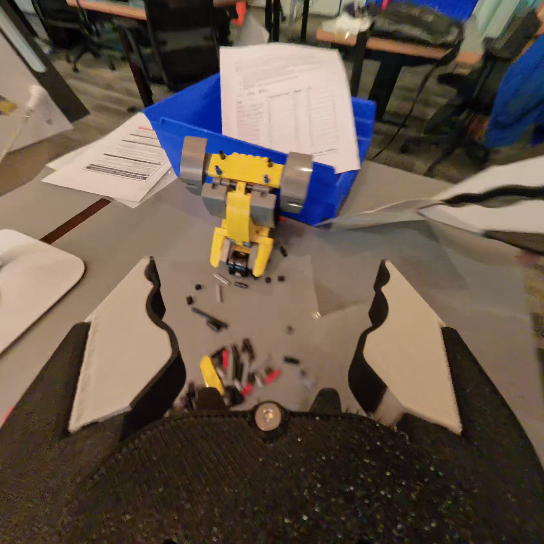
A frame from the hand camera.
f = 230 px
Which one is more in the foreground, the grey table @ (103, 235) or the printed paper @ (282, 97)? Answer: grey table
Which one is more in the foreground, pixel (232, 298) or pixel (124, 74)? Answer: pixel (232, 298)
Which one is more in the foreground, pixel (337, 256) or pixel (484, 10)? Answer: pixel (337, 256)
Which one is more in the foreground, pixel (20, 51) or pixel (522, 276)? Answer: pixel (20, 51)
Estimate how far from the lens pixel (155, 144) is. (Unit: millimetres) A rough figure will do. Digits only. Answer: 458
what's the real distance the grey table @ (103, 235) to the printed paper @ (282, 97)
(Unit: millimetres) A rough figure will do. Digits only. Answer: 363
